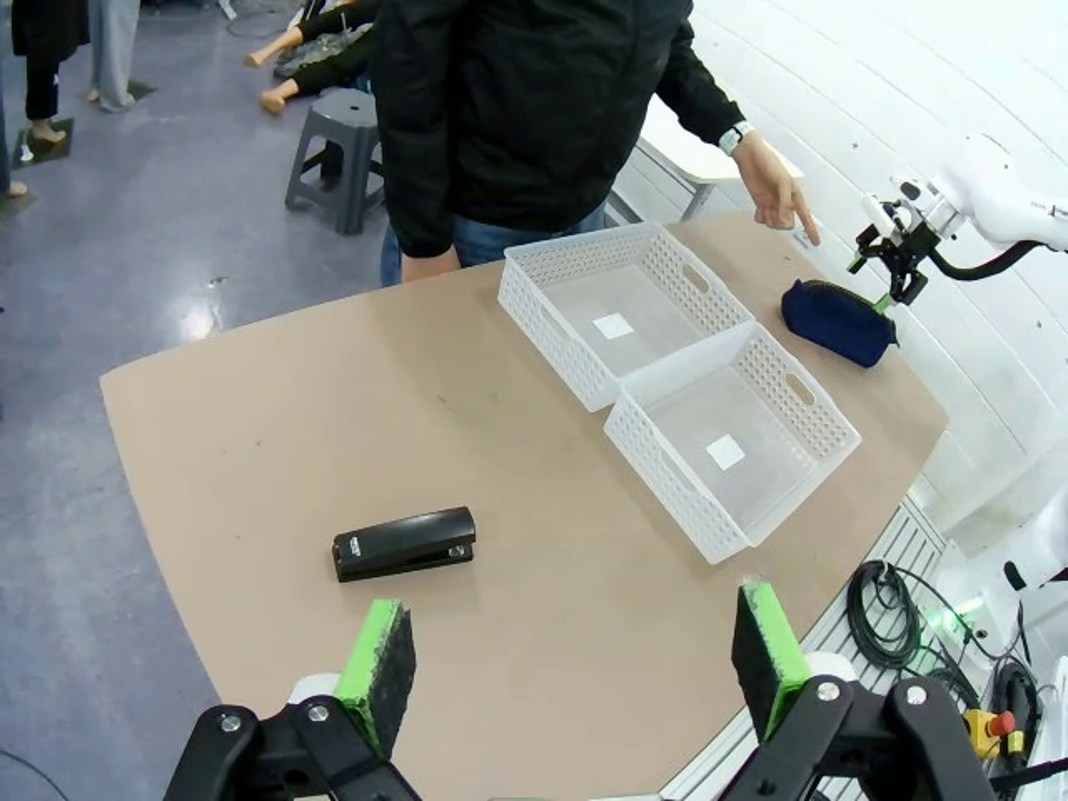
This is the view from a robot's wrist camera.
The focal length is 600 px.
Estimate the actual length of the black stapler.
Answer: About 11.6 cm.
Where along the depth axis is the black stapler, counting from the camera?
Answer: About 46.4 cm from the camera.
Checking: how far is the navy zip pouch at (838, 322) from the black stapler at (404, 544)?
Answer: My estimate is 77.2 cm.
